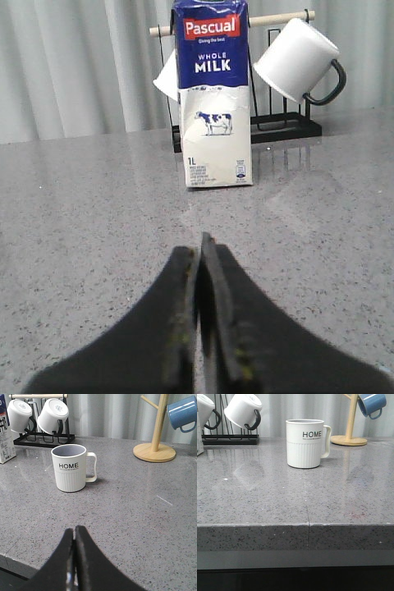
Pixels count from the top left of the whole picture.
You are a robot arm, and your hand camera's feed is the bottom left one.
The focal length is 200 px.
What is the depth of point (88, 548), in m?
0.088
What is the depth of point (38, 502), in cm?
45.4
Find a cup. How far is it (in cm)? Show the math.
Location: (70, 467)
Opposite edges: (71, 444), (79, 490)
Size in the image = sqrt((79 - 71)^2 + (490 - 444)^2) = 47 px
Real size ≈ 11.0 cm
Distance = focal length * real size / size in the image = 200 * 11.0 / 47 = 46.8 cm
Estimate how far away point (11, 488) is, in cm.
51.9
